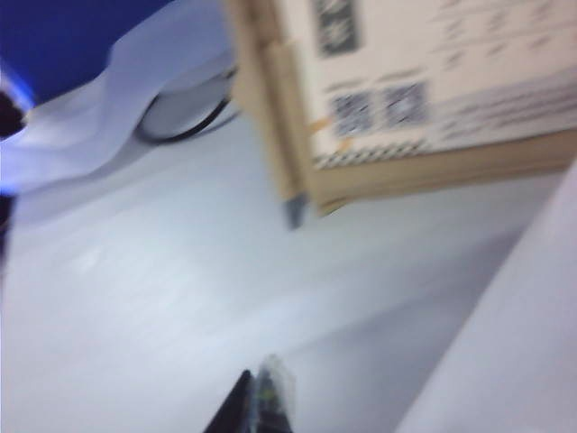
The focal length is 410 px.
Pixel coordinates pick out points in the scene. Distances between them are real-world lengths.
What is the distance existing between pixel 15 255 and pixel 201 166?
129mm

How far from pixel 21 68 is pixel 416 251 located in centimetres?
33.6

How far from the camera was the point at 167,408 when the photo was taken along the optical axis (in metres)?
0.18

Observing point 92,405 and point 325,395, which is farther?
point 92,405

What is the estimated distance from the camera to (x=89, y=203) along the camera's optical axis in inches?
10.59

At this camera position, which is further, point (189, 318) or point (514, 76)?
point (189, 318)

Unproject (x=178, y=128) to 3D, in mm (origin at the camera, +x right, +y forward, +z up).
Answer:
(-79, 285, 60)

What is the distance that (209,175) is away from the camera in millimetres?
254

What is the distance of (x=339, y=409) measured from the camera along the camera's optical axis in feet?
0.53

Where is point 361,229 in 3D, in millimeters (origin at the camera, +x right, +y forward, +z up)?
(33, 203, -7)

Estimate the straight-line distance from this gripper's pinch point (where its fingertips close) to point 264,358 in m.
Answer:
0.09

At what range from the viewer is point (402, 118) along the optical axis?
0.18 metres

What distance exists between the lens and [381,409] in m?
0.16

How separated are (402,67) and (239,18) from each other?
0.221ft

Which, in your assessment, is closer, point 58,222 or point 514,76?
point 514,76

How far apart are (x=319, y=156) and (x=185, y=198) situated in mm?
97

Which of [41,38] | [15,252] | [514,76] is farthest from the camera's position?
[41,38]

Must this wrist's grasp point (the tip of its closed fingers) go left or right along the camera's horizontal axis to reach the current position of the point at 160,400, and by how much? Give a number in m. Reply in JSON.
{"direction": "left", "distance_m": 0.050}

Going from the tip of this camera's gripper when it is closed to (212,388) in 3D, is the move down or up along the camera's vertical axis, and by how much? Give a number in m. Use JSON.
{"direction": "down", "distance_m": 0.038}

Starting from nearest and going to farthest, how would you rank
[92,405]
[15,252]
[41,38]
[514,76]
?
[514,76] → [92,405] → [15,252] → [41,38]

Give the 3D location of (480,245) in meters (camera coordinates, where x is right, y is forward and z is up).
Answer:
(0.082, 0.182, -0.014)

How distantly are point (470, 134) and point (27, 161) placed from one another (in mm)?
271

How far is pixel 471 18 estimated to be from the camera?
150mm

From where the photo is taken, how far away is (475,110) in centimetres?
16.9

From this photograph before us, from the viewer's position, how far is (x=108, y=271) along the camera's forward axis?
0.759 feet

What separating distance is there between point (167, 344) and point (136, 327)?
21mm

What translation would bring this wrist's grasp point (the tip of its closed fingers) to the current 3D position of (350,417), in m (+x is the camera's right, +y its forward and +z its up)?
(0.031, 0.062, -0.040)
